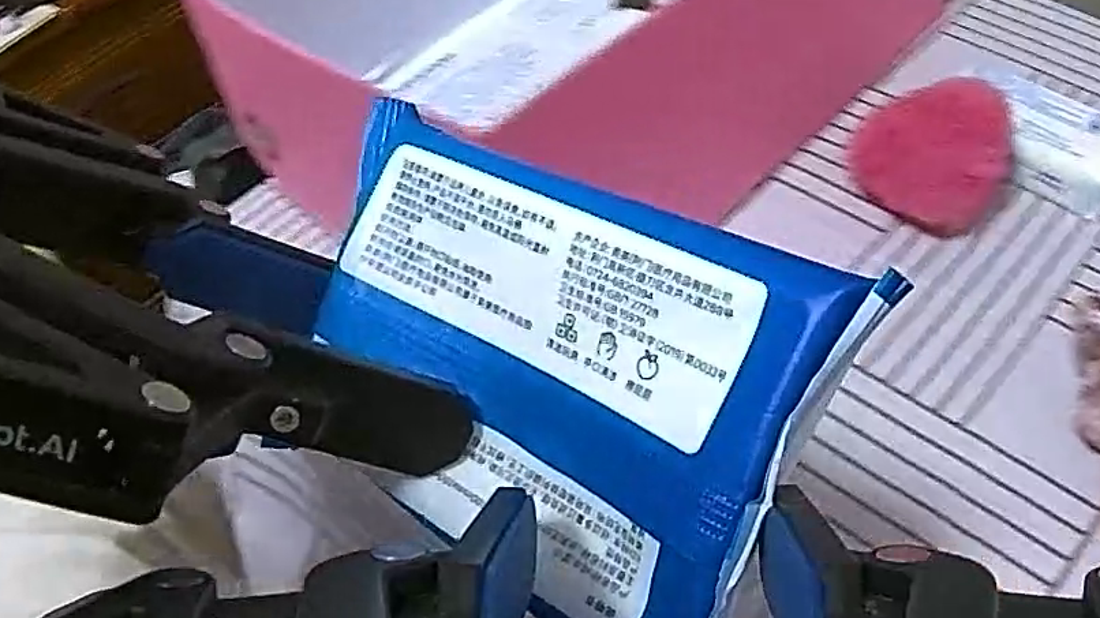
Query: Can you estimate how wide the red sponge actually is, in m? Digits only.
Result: 0.055
